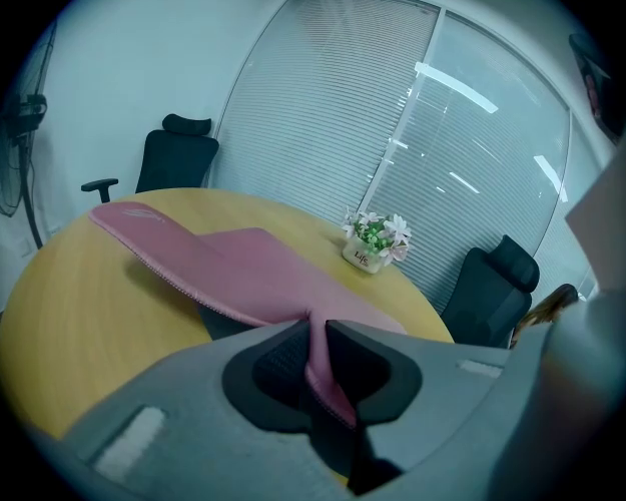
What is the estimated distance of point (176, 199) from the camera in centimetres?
36.7

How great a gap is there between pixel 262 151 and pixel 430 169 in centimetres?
87.7

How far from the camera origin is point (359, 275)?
41.2cm

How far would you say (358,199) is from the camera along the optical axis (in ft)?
2.28

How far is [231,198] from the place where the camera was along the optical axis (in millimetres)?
530

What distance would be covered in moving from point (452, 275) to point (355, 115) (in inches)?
37.19

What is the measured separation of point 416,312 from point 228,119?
1.41 m

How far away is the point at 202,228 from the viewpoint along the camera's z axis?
0.31 m

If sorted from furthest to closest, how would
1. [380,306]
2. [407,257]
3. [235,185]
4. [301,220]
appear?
[235,185]
[407,257]
[301,220]
[380,306]

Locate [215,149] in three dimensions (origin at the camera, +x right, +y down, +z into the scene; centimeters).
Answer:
(-65.5, -67.6, 80.1)

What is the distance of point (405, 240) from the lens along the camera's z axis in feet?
1.07

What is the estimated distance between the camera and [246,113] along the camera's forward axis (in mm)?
701

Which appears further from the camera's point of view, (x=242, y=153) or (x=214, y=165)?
(x=214, y=165)

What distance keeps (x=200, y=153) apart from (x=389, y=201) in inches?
46.03

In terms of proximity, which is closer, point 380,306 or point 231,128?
point 380,306

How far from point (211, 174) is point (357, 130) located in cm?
102.8

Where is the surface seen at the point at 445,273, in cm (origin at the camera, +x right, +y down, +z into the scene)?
(69.5, 12.1, 64.3)

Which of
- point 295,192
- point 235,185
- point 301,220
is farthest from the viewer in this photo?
point 235,185

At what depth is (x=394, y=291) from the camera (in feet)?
1.34

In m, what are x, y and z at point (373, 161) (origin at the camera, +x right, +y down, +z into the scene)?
(0.277, -0.410, 0.611)

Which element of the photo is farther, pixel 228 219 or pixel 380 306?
pixel 228 219

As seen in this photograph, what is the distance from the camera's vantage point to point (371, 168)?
2.051ft

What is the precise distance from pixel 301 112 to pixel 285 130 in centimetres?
12.8
